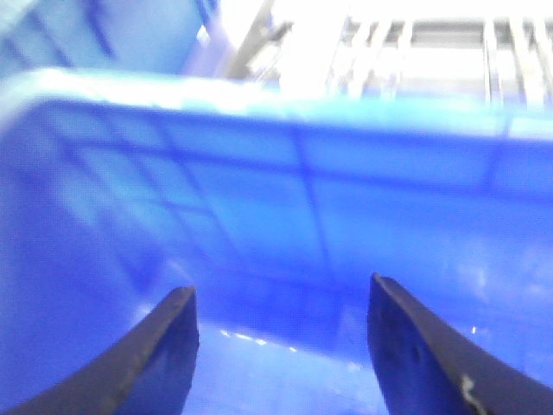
Using depth, how far is the surface at <305, 353> from the surface at <441, 332>? [inches] Just the number. 7.1
Using depth, how far is the surface at <534, 331> from the surface at <28, 365>? [inches] Just the number. 10.3
Using depth, how far is the surface at <321, 232> from the surface at <181, 127>? [inches] Just the number. 3.3
Work out whether the surface at <28, 365> or the surface at <305, 353> is the more distant one. surface at <305, 353>
Can you see whether the surface at <321, 232> or the surface at <181, 127> is farther from the camera? surface at <321, 232>
Which lies at the greater depth: the surface at <441, 332> or the surface at <534, 331>? surface at <534, 331>
Quick one: depth of the surface at <385, 250>? [inches] Just the number. 7.9
